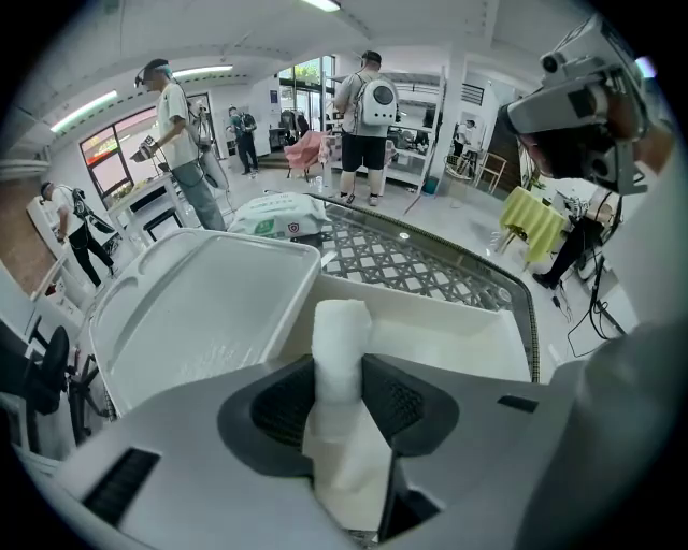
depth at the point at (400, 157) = 287.9 centimetres
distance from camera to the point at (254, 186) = 254.9 centimetres
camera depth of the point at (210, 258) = 14.0 centimetres
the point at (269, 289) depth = 11.8 centimetres
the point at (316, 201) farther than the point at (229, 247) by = 18.2 centimetres
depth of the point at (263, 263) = 13.6 centimetres
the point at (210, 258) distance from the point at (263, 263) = 6.6 centimetres
